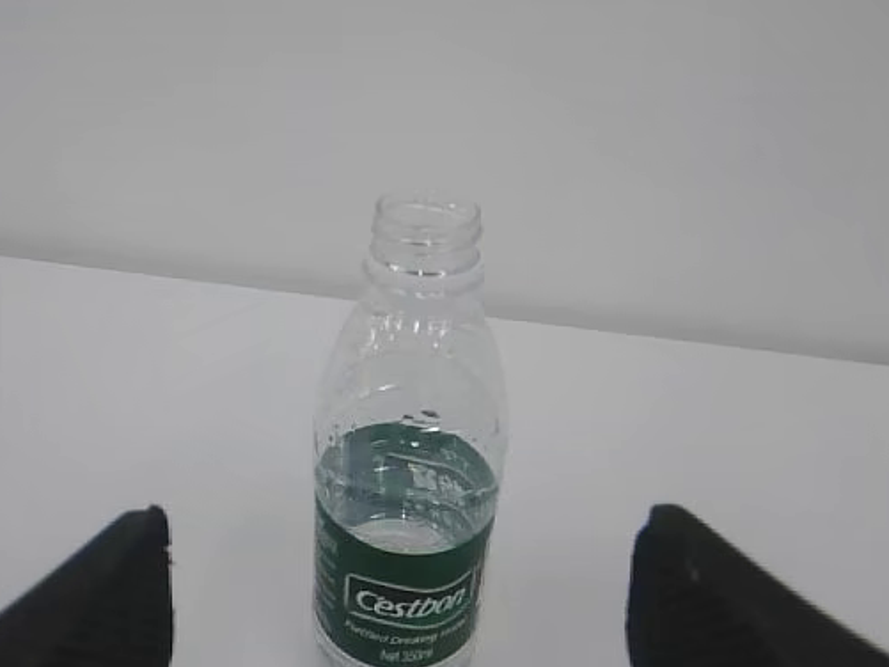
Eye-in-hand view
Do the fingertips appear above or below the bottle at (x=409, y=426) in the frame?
The fingertips appear below the bottle at (x=409, y=426) in the frame.
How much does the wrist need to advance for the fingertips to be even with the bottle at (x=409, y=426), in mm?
Still 112 millimetres.
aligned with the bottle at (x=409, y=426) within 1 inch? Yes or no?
no
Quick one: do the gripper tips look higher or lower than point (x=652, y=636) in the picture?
In the picture, the gripper tips appear higher than point (x=652, y=636).
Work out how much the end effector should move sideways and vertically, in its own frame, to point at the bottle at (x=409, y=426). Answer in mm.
The gripper should go 6 millimetres to the right and 45 millimetres down.
